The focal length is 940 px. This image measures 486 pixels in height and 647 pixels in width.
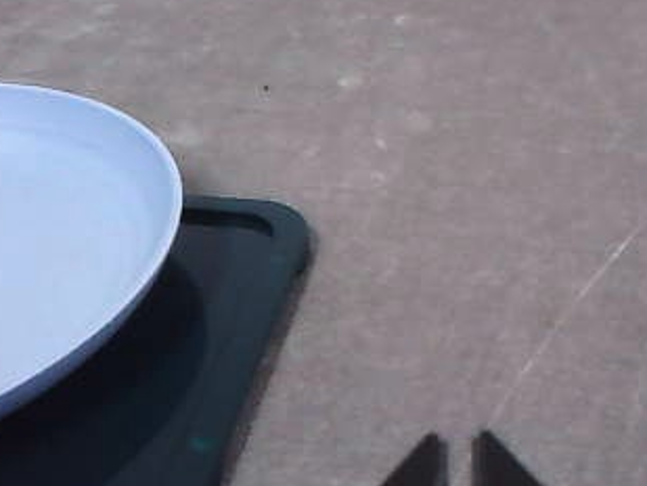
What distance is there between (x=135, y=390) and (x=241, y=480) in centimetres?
4.7

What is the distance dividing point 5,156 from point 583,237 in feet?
0.746

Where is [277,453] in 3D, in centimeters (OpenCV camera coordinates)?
(-1.3, 6.1, 27.8)

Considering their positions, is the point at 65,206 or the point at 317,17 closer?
the point at 65,206

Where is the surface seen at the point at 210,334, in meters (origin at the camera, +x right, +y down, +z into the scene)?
(-0.036, 0.029, 0.315)

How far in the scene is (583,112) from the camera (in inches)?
17.32

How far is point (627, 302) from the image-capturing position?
323mm

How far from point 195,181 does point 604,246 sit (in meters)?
0.169

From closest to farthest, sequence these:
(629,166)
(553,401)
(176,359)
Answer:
(553,401) → (176,359) → (629,166)

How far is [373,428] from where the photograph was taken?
0.283 meters

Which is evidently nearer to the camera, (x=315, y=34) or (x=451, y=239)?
(x=451, y=239)

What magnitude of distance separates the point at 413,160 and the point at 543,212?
67mm

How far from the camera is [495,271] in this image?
0.341m

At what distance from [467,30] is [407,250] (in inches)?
8.38

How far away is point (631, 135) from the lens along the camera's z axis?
0.419 m

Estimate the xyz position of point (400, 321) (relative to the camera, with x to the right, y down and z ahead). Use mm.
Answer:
(26, 27, 322)

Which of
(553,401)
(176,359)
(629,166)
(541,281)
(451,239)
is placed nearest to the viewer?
(553,401)

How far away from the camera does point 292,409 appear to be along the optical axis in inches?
11.49

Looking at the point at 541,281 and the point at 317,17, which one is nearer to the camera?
the point at 541,281

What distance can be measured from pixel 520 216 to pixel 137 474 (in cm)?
17.9

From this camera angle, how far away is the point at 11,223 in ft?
1.203

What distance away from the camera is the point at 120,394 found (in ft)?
0.966

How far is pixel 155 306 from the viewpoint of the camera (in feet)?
1.080
